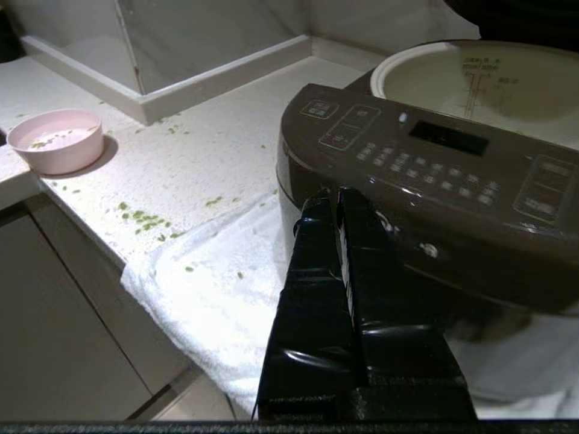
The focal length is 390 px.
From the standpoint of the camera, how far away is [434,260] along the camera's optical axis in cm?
19.7

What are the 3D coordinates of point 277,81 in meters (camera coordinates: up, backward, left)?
(0.265, -0.763, 0.023)

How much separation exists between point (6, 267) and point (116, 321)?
0.27 meters

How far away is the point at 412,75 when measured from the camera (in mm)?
401

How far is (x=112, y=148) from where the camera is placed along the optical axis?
0.60 m

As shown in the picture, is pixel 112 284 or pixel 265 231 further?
pixel 112 284

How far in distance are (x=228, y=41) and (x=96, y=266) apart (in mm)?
477

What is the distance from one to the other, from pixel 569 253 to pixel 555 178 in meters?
0.04

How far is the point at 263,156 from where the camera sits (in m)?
0.57

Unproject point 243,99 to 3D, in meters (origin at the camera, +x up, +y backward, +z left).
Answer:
(0.214, -0.709, 0.083)

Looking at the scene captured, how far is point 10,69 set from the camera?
84.0 centimetres

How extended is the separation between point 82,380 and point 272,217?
0.68 m

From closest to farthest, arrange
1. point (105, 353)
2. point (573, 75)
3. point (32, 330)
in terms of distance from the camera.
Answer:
point (573, 75)
point (32, 330)
point (105, 353)

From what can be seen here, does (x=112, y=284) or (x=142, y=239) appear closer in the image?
(x=142, y=239)

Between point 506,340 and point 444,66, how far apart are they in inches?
12.39

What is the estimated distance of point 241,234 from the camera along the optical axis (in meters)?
0.44

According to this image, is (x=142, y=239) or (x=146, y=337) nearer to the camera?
(x=142, y=239)

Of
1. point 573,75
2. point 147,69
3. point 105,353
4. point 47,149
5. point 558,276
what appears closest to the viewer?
point 558,276

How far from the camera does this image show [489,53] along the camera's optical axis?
40.9 cm

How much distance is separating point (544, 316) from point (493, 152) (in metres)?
0.09

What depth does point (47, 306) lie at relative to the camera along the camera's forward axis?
70.8cm

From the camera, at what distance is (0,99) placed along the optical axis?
0.74 meters

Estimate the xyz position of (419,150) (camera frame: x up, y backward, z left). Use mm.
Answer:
(38, -215, -73)
